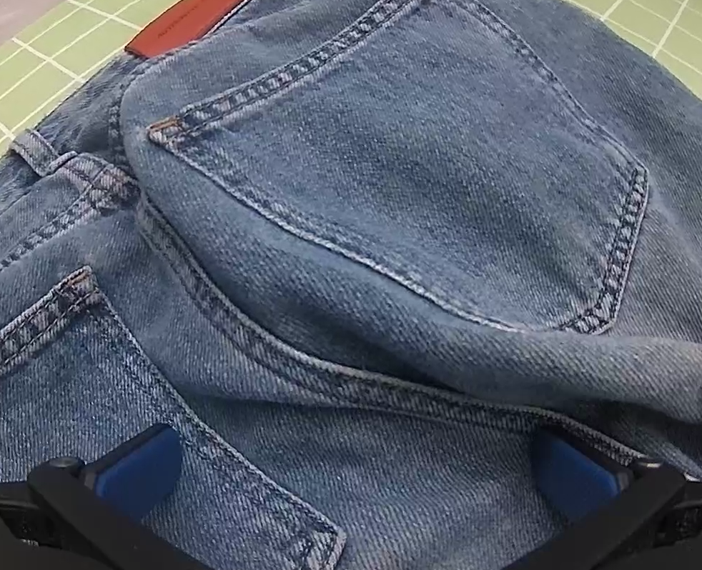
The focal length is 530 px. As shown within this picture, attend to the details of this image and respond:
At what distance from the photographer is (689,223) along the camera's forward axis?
17.1cm

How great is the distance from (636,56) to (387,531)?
204mm

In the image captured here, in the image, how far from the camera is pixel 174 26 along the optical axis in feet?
0.704

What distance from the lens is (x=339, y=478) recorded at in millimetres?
137

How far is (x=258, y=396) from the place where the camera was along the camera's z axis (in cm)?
13.7

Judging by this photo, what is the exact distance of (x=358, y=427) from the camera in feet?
0.460

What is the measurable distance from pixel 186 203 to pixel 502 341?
9.1 cm

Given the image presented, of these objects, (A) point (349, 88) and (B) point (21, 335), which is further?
(A) point (349, 88)

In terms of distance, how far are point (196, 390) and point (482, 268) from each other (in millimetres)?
91

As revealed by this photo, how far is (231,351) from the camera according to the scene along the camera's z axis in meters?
0.139

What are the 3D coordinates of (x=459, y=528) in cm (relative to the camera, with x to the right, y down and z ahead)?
(2.8, 6.4, 12.8)

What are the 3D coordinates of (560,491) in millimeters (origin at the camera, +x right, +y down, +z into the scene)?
(51, 50, 116)

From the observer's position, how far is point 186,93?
0.527 ft

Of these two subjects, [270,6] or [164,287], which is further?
[270,6]

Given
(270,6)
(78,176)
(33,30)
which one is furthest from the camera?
(33,30)

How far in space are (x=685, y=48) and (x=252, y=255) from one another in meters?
0.293

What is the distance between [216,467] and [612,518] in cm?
10.5

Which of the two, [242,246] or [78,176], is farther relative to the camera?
[78,176]

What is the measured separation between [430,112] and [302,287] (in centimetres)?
7.7

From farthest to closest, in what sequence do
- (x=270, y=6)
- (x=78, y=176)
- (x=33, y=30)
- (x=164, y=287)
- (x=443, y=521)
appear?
(x=33, y=30)
(x=270, y=6)
(x=78, y=176)
(x=164, y=287)
(x=443, y=521)

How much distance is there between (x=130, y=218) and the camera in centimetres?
16.6

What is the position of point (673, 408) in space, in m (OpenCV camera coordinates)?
(0.082, 0.031, 0.116)

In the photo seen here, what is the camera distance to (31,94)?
0.763 feet
